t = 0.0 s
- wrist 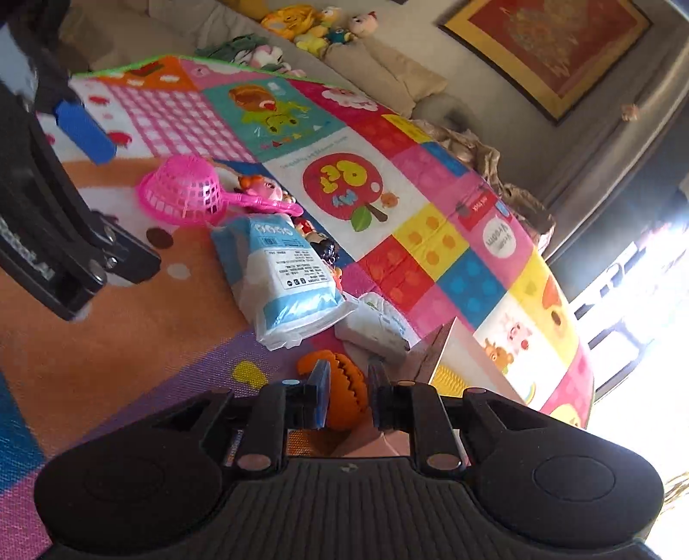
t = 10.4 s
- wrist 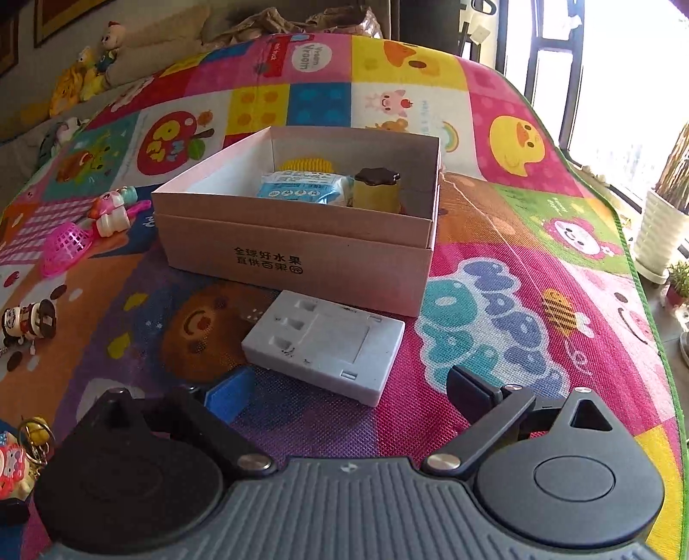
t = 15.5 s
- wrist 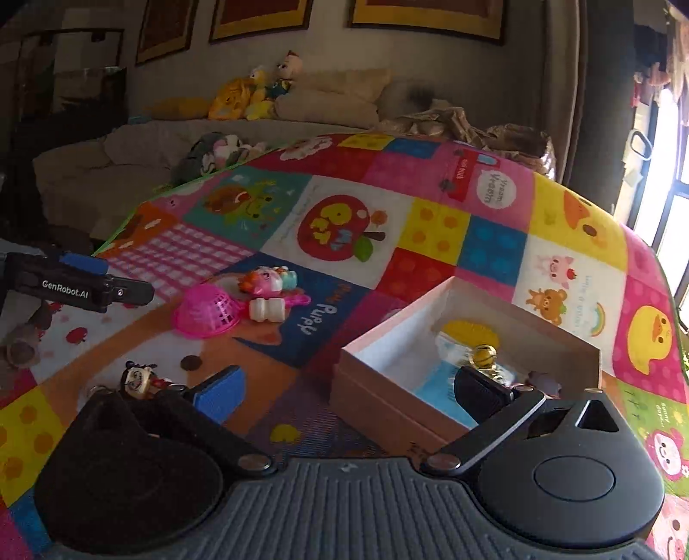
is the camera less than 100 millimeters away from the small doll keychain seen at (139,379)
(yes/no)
no
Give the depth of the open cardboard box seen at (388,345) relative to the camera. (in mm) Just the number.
288
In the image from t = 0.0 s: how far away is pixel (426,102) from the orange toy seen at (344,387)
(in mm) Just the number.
1262
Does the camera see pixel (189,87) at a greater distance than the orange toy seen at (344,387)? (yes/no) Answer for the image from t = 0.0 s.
yes
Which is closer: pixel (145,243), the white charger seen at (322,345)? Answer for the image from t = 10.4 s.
white charger seen at (322,345)
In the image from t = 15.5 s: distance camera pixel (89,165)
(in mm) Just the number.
1546
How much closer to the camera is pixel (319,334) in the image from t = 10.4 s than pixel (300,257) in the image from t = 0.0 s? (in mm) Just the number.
62
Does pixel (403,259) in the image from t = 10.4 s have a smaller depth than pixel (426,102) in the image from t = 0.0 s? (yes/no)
yes
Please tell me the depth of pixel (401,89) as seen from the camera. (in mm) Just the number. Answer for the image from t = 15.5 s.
1104
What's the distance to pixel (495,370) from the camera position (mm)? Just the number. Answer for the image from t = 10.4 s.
167
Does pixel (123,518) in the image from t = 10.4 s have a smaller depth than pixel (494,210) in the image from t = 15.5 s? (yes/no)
yes
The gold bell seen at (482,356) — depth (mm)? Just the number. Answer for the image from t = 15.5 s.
252
